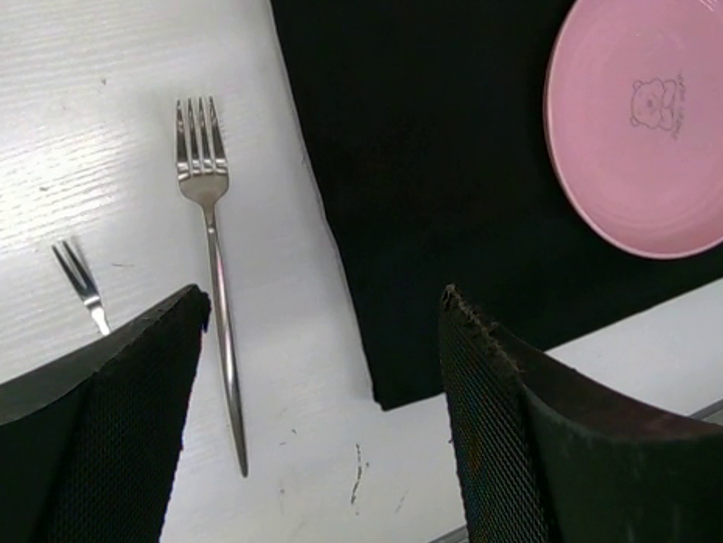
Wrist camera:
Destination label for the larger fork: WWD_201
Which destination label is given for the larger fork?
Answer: The larger fork should go to WWD_201.
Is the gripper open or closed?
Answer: The gripper is open.
In which direction and by how much should the end effector translate sideways to align with the plate located at 669,98, in centimeters?
Answer: The side-to-side move that centers the gripper on the plate located at 669,98 is 22.3 cm right.
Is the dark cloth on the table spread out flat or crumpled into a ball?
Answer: The dark cloth is spread out flat.
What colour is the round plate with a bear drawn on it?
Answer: Pink
